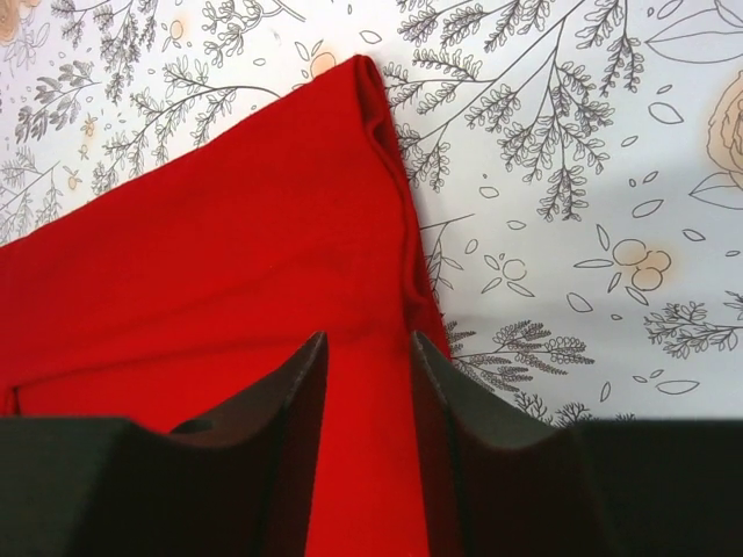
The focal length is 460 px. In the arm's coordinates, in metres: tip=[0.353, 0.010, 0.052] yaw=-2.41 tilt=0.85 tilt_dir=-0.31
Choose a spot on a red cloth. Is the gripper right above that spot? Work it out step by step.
Red cloth: at (156, 301)
Where the gripper would land: (411, 320)
Gap right in the image ≈ -0.161 m
Gap up in the image ≈ -0.010 m (measured parallel to the ground, though from here the point appears above the landing spot)
Image right, in the arm's axes = (cos(yaw), sin(yaw)) = (cos(-2.41), sin(-2.41)) = (-0.744, -0.668)
Image up, in the arm's axes = (-sin(yaw), cos(yaw)) = (0.668, -0.744)
Move = gap right · image right + gap up · image up = -0.161 · (-0.744, -0.668) + (-0.010) · (0.668, -0.744) = (0.113, 0.115) m
New position = tip + move = (0.353, 0.010) + (0.113, 0.115) = (0.466, 0.125) m
Distance to move = √(0.113² + 0.115²) = 0.161 m
Lined up (within 0.02 m)? 0.161 ≥ 0.02, so no
